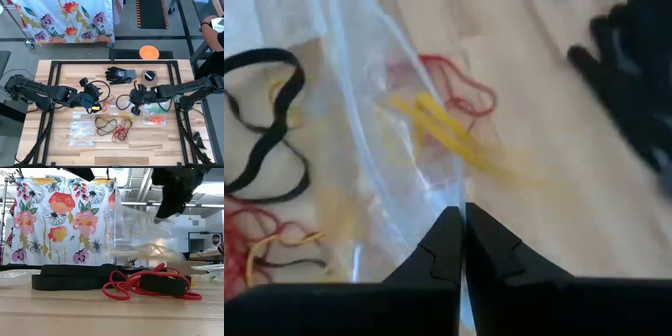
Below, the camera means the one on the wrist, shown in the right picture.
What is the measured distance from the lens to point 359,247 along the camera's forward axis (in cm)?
23.7

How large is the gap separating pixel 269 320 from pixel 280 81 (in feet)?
0.981

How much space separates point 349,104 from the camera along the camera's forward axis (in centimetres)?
27.2

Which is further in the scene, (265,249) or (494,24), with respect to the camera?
(494,24)

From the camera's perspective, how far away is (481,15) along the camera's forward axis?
0.310 m

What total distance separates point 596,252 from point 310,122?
0.872ft

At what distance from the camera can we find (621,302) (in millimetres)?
35

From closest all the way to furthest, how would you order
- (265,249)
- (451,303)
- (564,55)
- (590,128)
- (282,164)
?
(451,303) → (265,249) → (282,164) → (590,128) → (564,55)

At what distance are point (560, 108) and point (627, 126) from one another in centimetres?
6.0

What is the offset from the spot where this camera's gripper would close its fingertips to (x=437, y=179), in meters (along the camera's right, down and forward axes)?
(-0.013, -0.009, 0.144)

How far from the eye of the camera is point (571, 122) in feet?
0.912

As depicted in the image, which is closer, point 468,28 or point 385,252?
point 385,252

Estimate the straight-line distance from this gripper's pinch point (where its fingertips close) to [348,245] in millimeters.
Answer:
158

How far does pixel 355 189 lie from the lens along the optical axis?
25.1cm

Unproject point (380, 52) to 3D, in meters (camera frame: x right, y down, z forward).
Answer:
(-0.065, -0.111, 0.289)

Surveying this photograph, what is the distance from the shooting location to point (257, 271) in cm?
22.9

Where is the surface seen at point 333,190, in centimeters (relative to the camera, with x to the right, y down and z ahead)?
(-9.6, 1.9, 25.0)

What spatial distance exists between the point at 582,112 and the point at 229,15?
36.5cm

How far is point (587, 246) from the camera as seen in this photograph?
24.6 centimetres

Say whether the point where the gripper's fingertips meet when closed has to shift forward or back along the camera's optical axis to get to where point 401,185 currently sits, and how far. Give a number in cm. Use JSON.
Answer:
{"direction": "forward", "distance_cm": 14.2}

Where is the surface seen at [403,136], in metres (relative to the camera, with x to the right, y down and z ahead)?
(-0.039, -0.028, 0.264)

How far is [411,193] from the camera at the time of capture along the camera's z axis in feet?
0.815

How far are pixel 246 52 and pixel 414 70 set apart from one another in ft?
0.535

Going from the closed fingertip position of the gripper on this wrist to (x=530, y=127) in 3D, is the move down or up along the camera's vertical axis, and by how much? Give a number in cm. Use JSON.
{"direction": "up", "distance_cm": 5.5}

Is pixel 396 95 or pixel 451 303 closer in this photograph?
pixel 451 303

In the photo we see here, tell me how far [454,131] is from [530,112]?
7.3cm

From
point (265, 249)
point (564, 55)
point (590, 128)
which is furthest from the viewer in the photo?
point (564, 55)
